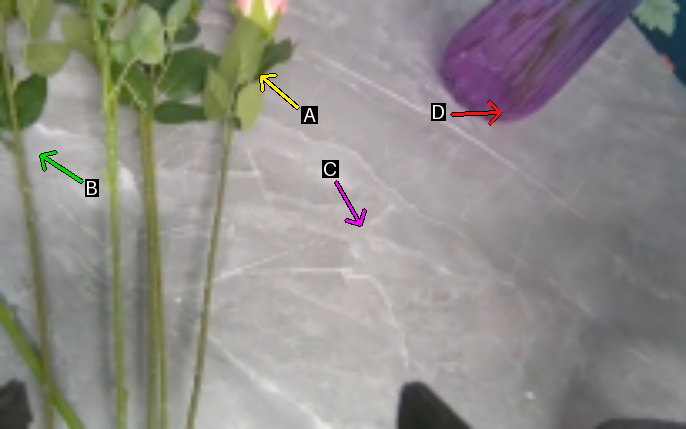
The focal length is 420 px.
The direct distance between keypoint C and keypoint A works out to 14 cm.
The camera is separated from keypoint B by 25 cm.
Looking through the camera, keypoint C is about 35 cm away.
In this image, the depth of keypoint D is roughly 48 cm.
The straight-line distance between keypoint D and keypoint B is 43 cm.
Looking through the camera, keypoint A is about 35 cm away.
